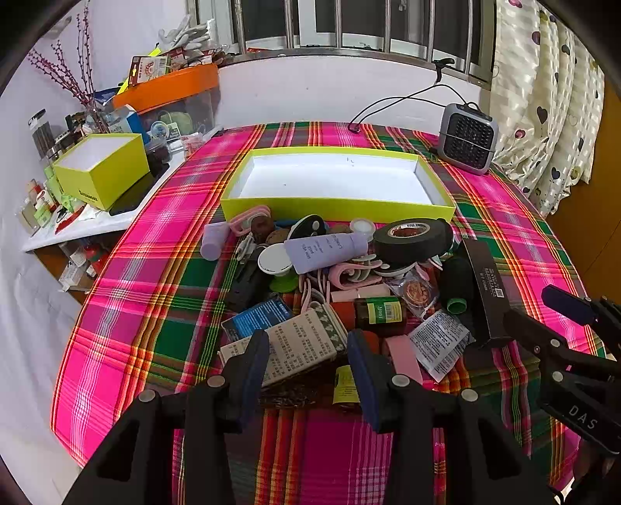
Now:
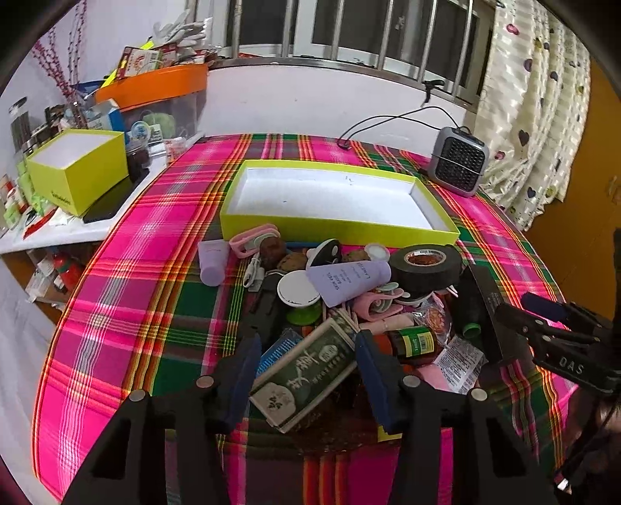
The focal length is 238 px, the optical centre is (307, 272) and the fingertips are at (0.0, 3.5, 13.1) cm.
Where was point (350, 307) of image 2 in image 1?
[325, 276]
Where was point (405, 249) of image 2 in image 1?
[392, 223]
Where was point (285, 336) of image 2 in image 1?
[262, 300]
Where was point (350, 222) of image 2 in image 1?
[341, 199]
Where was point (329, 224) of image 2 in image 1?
[321, 202]
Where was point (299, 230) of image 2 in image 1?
[293, 210]
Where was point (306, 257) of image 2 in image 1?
[289, 232]
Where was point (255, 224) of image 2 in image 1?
[250, 206]
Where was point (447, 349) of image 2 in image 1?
[426, 323]
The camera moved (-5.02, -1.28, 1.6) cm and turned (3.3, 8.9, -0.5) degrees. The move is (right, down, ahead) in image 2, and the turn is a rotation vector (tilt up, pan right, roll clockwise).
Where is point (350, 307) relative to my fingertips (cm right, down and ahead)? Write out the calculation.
In image 1: (325, 276)
Lens distortion: small
Without the rotation = (325, 276) rotated by (-3.3, -8.9, 0.5) degrees = (288, 290)
Disparity in x = 288 − 350 = -62 px
Pixels from centre = 288 − 307 = -19 px
Depth = (focal length × move right − pixels from centre × move ahead) ÷ disparity = (238 × (-5.02) − (-19) × 1.6) ÷ (-62) = (-1194.76 − (-30.4)) ÷ (-62) = -1164.36 ÷ (-62) = 18.8 cm
Right of the camera = (x − centre x) × depth ÷ focal length = (350 − 307) × 18.8 ÷ 238 = 3.4 cm
Down from the camera = (y − centre y) × depth ÷ focal length = (307 − 272) × 18.8 ÷ 238 = 2.8 cm
From the fingertips = (right, down, depth) − fingertips = (3.4, 2.8, 18.8) − (0.0, 3.5, 13.1) = (3.4, -0.7, 5.7) cm
If I closed now, would that point be between the fingertips? no
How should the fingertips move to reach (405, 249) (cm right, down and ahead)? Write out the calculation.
In image 1: (392, 223)
Lens distortion: small
Without the rotation = (392, 223) rotated by (-3.3, -8.9, 0.5) degrees = (352, 239)
Disparity in x = 352 − 405 = -53 px
Pixels from centre = 352 − 307 = 45 px
Depth = (focal length × move right − pixels from centre × move ahead) ÷ disparity = (238 × (-5.02) − 45 × 1.6) ÷ (-53) = (-1194.76 − 72) ÷ (-53) = -1266.76 ÷ (-53) = 23.9 cm
Right of the camera ≈ 10.3 cm
Down from the camera ≈ -2.4 cm
From the fingertips = (right, down, depth) − fingertips = (10.3, -2.4, 23.9) − (0.0, 3.5, 13.1) = (10.3, -5.9, 10.8) cm
If I closed now, would that point be between the fingertips? no
